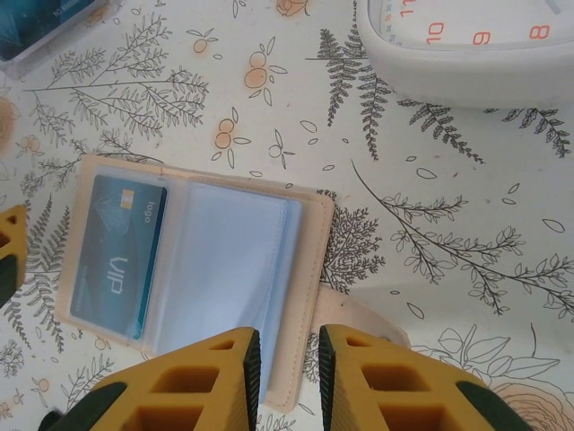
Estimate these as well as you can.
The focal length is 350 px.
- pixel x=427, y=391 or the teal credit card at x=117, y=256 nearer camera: pixel x=427, y=391
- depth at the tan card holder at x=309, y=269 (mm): 166
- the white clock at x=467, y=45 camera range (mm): 121
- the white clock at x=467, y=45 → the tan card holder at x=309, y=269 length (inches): 4.3
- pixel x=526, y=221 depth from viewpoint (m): 0.140
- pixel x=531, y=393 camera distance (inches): 5.4
